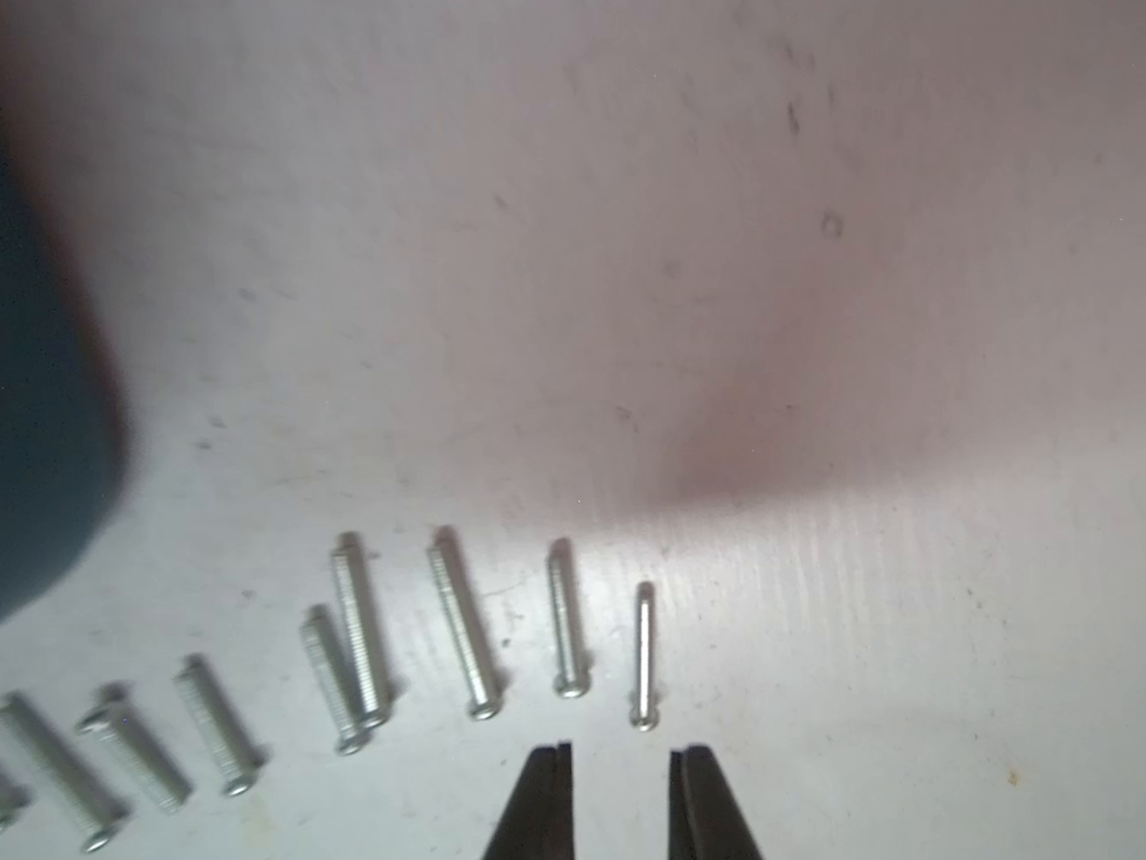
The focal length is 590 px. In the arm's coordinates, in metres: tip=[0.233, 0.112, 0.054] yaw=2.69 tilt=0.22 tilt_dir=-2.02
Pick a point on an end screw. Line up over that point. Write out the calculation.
End screw: pixel (644, 650)
Spot straight below the gripper: (644, 605)
Gap right in the picture ≈ -0.001 m
Gap up in the picture ≈ -0.013 m
Picture right, in the arm's axes = (cos(yaw), sin(yaw)) = (cos(2.69), sin(2.69)) = (-0.900, 0.436)
Picture up, in the arm's axes = (-sin(yaw), cos(yaw)) = (-0.436, -0.900)
Move = gap right × picture right + gap up × picture up = -0.001 × (-0.900, 0.436) + (-0.013) × (-0.436, -0.900) = (0.007, 0.011) m
New position = tip + move = (0.233, 0.112) + (0.007, 0.011) = (0.240, 0.123) m
Length of the move = √(0.007² + 0.011²) = 0.013 m
Lined up to begin with (within 0.02 m)? 0.013 < 0.02, so yes
